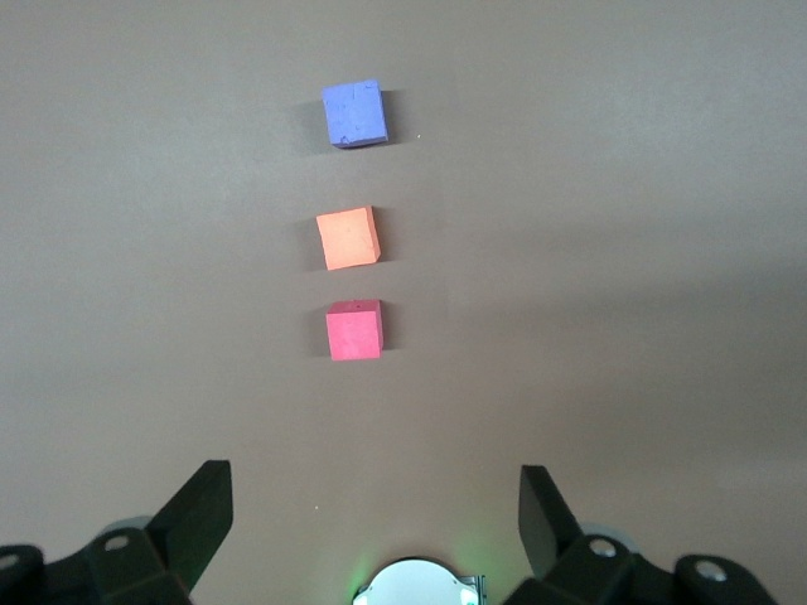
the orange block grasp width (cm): 6
